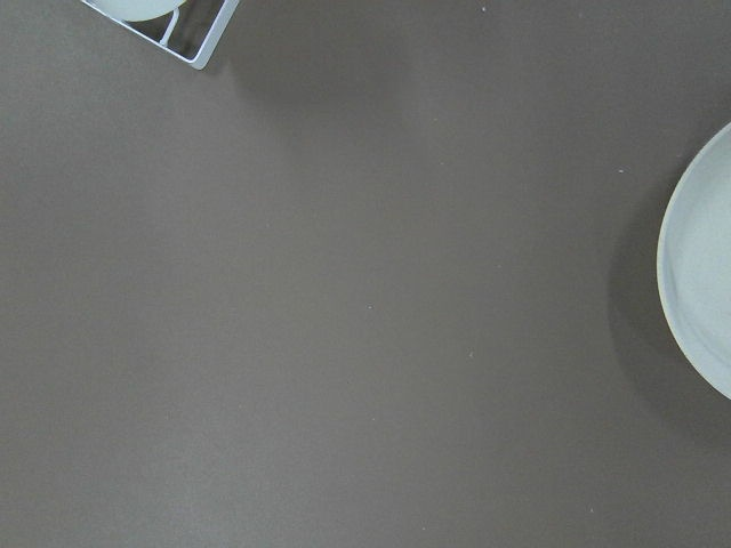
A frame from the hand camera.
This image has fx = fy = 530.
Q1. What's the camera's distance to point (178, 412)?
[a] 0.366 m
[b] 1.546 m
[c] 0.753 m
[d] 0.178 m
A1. [a]

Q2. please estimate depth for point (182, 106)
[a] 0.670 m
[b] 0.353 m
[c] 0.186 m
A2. [b]

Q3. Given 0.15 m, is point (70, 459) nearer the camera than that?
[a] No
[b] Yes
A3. [a]

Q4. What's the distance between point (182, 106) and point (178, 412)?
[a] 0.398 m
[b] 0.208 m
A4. [b]

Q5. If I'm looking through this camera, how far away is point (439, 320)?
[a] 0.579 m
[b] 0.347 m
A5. [b]

